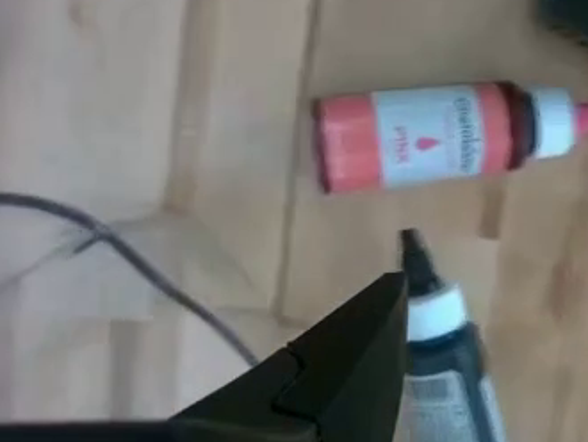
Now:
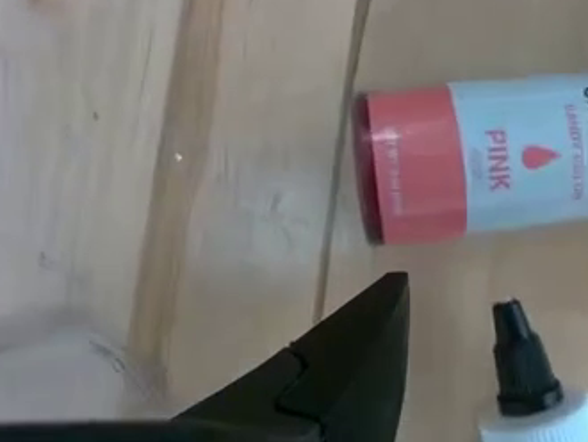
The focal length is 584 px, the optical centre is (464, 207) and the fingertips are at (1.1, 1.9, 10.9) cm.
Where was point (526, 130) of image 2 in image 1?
[419, 127]
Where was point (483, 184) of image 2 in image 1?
[393, 160]
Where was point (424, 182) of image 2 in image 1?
[357, 158]
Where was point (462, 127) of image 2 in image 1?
[380, 124]
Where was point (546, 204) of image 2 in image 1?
[431, 170]
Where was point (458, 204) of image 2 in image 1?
[378, 171]
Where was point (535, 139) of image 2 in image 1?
[424, 133]
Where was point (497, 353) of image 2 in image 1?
[401, 257]
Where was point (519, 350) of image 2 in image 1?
[414, 256]
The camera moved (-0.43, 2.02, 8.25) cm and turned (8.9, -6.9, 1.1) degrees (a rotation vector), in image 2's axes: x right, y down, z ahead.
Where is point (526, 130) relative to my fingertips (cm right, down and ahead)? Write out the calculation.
In image 1: (419, 127)
Lens distortion: small
Corrected for the turn = (419, 127) rotated by (-8.9, 6.9, -1.1) degrees = (489, 219)
Parallax in y = 219 − 130 = 89 px
Pixels from centre = 219 − 207 = 12 px
Depth = (focal length × move down − pixels from centre × move ahead) ÷ parallax = (584 × 2.02 − 12 × 8.25) ÷ 89 = (1179.68 − 99) ÷ 89 = 1080.68 ÷ 89 = 12.1 cm
Right of the camera = (x − centre x) × depth ÷ focal length = (526 − 464) × 12.1 ÷ 584 = 1.3 cm
Down from the camera = (y − centre y) × depth ÷ focal length = (130 − 207) × 12.1 ÷ 584 = -1.6 cm
Offset = (right, down, depth) − fingertips = (1.3, -1.6, 12.1) − (1.1, 1.9, 10.9) = (0.2, -3.5, 1.2) cm
Between the fingers? no
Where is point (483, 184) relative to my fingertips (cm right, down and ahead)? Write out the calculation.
In image 1: (393, 160)
Lens distortion: small
Corrected for the turn = (393, 160) rotated by (-8.9, 6.9, -1.1) degrees = (464, 252)
Parallax in y = 252 − 184 = 68 px
Pixels from centre = 252 − 207 = 45 px
Depth = (focal length × move down − pixels from centre × move ahead) ÷ parallax = (584 × 2.02 − 45 × 8.25) ÷ 68 = (1179.68 − 371.25) ÷ 68 = 808.43 ÷ 68 = 11.9 cm
Right of the camera = (x − centre x) × depth ÷ focal length = (483 − 464) × 11.9 ÷ 584 = 0.4 cm
Down from the camera = (y − centre y) × depth ÷ focal length = (184 − 207) × 11.9 ÷ 584 = -0.5 cm
Offset = (right, down, depth) − fingertips = (0.4, -0.5, 11.9) − (1.1, 1.9, 10.9) = (-0.7, -2.4, 1.0) cm
Between the fingers? no
